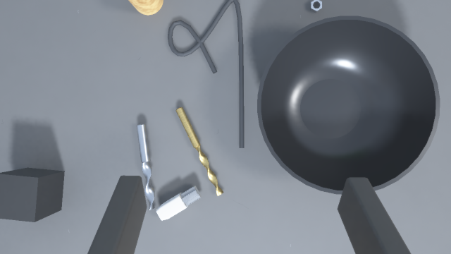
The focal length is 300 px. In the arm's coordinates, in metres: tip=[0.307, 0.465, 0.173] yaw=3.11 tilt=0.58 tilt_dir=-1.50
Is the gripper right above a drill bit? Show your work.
Drill bit: at (198, 148)
Spot straight below the gripper: (243, 159)
Gap right in the picture: about -0.041 m
Gap up in the picture: about 0.011 m
Picture right, in the arm's axes = (cos(yaw), sin(yaw)) = (cos(3.11), sin(3.11)) = (-1.000, 0.032)
Picture up, in the arm's axes = (-sin(yaw), cos(yaw)) = (-0.032, -1.000)
Move = gap right * picture right + gap up * picture up = -0.041 * (-1.000, 0.032) + 0.011 * (-0.032, -1.000) = (0.041, -0.012) m
Goal = tip + move = (0.307, 0.465) + (0.041, -0.012) = (0.348, 0.453) m
Length of the move = sqrt(0.041^2 + (-0.012)^2) = 0.043 m
Lined up (within 0.02 m)? 0.043 >= 0.02, so no
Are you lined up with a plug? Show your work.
Plug: at (177, 203)
Spot straight below the gripper: (243, 159)
Gap right in the picture: about -0.059 m
Gap up in the picture: about -0.038 m
Picture right, in the arm's axes = (cos(yaw), sin(yaw)) = (cos(3.11), sin(3.11)) = (-1.000, 0.032)
Picture up, in the arm's axes = (-sin(yaw), cos(yaw)) = (-0.032, -1.000)
Move = gap right * picture right + gap up * picture up = -0.059 * (-1.000, 0.032) + (-0.038) * (-0.032, -1.000) = (0.060, 0.036) m
Goal = tip + move = (0.307, 0.465) + (0.060, 0.036) = (0.367, 0.501) m
Length of the move = sqrt(0.060^2 + 0.036^2) = 0.070 m
Lined up (within 0.02 m)? 0.070 >= 0.02, so no
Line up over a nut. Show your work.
Nut: at (314, 9)
Spot straight below the gripper: (243, 159)
Gap right in the picture: about 0.064 m
Gap up in the picture: about 0.137 m
Picture right, in the arm's axes = (cos(yaw), sin(yaw)) = (cos(3.11), sin(3.11)) = (-1.000, 0.032)
Picture up, in the arm's axes = (-sin(yaw), cos(yaw)) = (-0.032, -1.000)
Move = gap right * picture right + gap up * picture up = 0.064 * (-1.000, 0.032) + 0.137 * (-0.032, -1.000) = (-0.068, -0.135) m
Goal = tip + move = (0.307, 0.465) + (-0.068, -0.135) = (0.239, 0.330) m
Length of the move = sqrt((-0.068)^2 + (-0.135)^2) = 0.151 m
Lined up already (within 0.02 m)? 0.151 >= 0.02, so no
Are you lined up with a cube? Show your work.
Cube: at (30, 194)
Spot straight below the gripper: (243, 159)
Gap right in the picture: about -0.179 m
Gap up in the picture: about -0.027 m
Picture right, in the arm's axes = (cos(yaw), sin(yaw)) = (cos(3.11), sin(3.11)) = (-1.000, 0.032)
Picture up, in the arm's axes = (-sin(yaw), cos(yaw)) = (-0.032, -1.000)
Move = gap right * picture right + gap up * picture up = -0.179 * (-1.000, 0.032) + (-0.027) * (-0.032, -1.000) = (0.180, 0.021) m
Goal = tip + move = (0.307, 0.465) + (0.180, 0.021) = (0.487, 0.486) m
Length of the move = sqrt(0.180^2 + 0.021^2) = 0.181 m
Lined up (within 0.02 m)? 0.181 >= 0.02, so no
